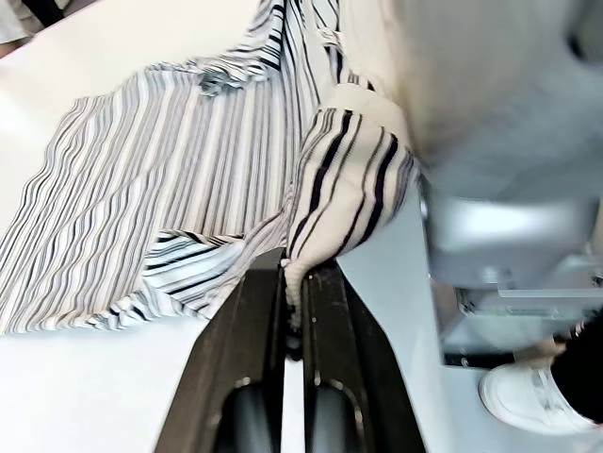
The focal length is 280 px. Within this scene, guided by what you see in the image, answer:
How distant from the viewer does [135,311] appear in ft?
0.63

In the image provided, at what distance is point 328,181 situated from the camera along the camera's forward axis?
0.278 feet

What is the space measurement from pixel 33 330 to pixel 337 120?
11.25 inches

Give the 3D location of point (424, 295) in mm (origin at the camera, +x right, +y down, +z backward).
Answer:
(68, 31, -161)

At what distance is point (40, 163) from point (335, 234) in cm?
45.2

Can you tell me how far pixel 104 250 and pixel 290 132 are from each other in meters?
0.19

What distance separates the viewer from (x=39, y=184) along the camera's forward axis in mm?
333

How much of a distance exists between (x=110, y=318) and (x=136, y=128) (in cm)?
22.7

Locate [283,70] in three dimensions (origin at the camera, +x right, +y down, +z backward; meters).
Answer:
(-0.019, -0.161, -0.269)

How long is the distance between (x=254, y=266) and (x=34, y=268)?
0.30 metres

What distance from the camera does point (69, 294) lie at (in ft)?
0.77

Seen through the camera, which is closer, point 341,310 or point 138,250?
point 341,310

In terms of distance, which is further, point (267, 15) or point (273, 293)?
point (267, 15)

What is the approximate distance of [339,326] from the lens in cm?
6.1

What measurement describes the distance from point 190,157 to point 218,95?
0.254 feet

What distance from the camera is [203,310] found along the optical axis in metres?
0.17

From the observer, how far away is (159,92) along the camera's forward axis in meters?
0.34

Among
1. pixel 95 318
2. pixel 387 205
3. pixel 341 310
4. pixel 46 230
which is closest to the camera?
pixel 341 310

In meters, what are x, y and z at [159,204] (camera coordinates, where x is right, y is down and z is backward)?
(-0.129, -0.033, -0.255)

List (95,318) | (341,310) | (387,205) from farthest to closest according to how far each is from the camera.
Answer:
(95,318) → (387,205) → (341,310)

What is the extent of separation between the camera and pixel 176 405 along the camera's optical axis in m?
0.06

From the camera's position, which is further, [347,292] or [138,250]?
[138,250]

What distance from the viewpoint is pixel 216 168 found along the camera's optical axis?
0.24 meters
